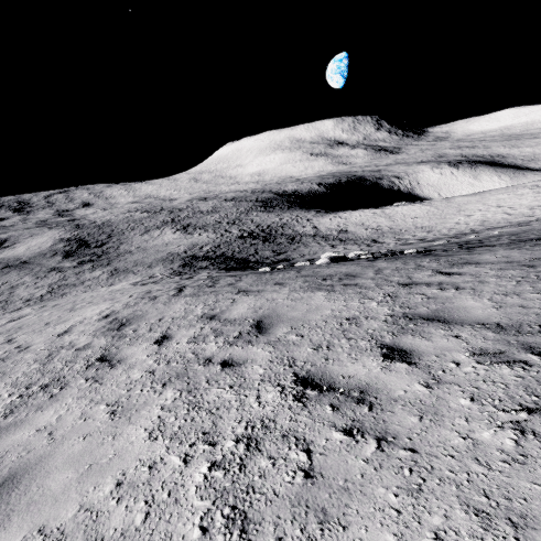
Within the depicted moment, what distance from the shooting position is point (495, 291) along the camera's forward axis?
5.64m

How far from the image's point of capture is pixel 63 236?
66359 mm

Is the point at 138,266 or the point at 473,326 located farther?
the point at 138,266

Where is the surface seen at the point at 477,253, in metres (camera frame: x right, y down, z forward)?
(5.24, -0.47, 9.55)

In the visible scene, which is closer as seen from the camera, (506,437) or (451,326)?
(506,437)

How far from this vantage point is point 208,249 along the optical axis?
1737 inches

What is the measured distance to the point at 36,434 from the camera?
12.9ft

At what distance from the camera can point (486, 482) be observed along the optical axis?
227 cm

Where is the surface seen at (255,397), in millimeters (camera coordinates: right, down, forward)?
(-176, 1265, 3704)

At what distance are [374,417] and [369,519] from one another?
0.97 metres

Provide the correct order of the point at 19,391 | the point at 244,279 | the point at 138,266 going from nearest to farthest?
the point at 19,391 < the point at 244,279 < the point at 138,266

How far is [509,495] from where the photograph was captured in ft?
7.09

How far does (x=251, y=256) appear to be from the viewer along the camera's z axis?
3704cm

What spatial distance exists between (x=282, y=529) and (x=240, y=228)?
57.1m

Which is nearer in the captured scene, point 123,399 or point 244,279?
point 123,399

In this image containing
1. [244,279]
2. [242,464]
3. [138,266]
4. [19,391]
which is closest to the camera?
[242,464]

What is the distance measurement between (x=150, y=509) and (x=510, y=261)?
7.98 meters

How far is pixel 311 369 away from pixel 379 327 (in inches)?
54.9

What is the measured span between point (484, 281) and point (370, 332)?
2.80 m

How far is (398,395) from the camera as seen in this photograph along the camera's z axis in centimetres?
330

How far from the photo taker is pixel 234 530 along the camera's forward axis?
222 centimetres

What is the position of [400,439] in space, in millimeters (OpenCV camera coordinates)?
(908, 1185, 2736)

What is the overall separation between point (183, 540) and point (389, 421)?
1672 mm
